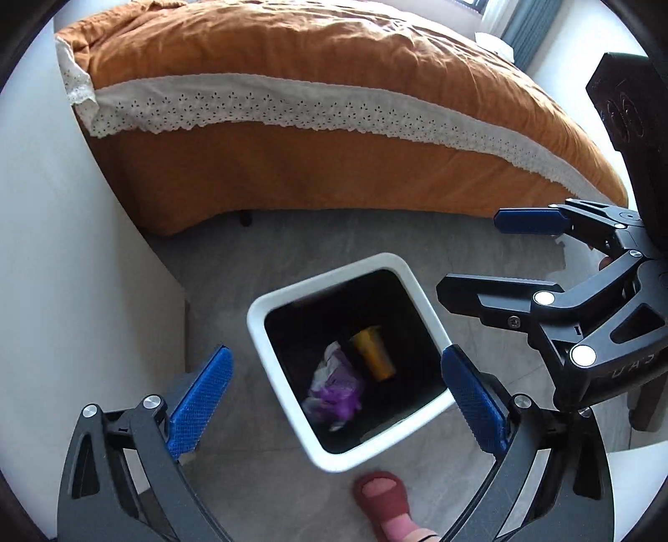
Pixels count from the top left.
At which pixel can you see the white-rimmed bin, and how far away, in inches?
(259,321), 10.2 inches
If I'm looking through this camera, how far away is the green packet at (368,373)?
not found
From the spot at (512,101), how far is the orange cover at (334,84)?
13.1 inches
